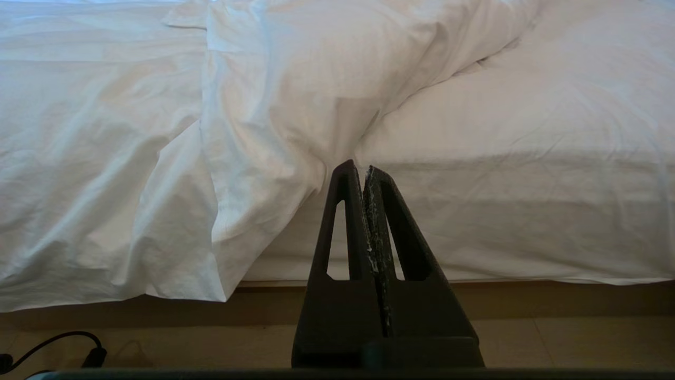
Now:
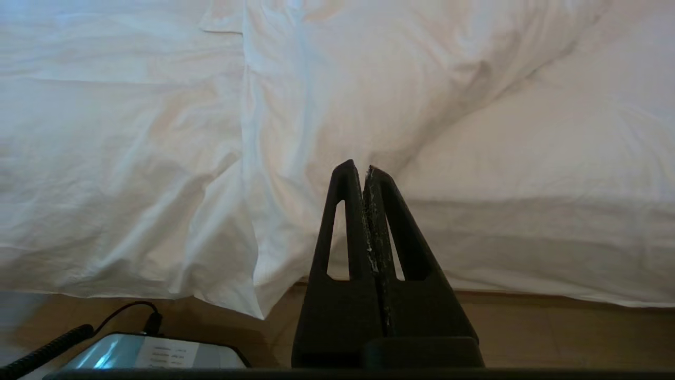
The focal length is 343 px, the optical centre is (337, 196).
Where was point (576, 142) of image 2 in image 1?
[535, 103]
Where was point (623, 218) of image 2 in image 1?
[591, 172]
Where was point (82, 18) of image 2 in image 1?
[39, 21]
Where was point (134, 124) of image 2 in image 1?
[84, 91]
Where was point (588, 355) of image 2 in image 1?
[584, 363]
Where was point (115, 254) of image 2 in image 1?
[49, 237]
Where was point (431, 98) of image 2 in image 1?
[393, 52]
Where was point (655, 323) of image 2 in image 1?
[641, 323]
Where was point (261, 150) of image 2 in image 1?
[222, 101]
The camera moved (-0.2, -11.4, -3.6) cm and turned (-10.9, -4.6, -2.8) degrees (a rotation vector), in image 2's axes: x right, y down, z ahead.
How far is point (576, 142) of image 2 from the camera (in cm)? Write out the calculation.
Same point in image 1: (535, 103)
Lens distortion: small
Without the rotation = (535, 103) rotated by (10.9, 4.6, 2.8) degrees = (597, 33)
Shift in y = 33 − 142 = -109 px
Pixels from centre = 33 − 196 = -163 px
Depth = (focal length × move down − pixels from centre × move ahead) ÷ shift = (343 × (-11.4) − (-163) × (-3.6)) ÷ (-109) = (-3910.2 − 586.8) ÷ (-109) = -4497 ÷ (-109) = 41.3 cm
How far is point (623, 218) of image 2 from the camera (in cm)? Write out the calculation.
Same point in image 1: (591, 172)
Lens distortion: small
Without the rotation = (591, 172) rotated by (10.9, 4.6, 2.8) degrees = (648, 115)
Shift in y = 115 − 218 = -103 px
Pixels from centre = 115 − 196 = -81 px
Depth = (focal length × move down − pixels from centre × move ahead) ÷ shift = (343 × (-11.4) − (-81) × (-3.6)) ÷ (-103) = (-3910.2 − 291.6) ÷ (-103) = -4201.8 ÷ (-103) = 40.8 cm
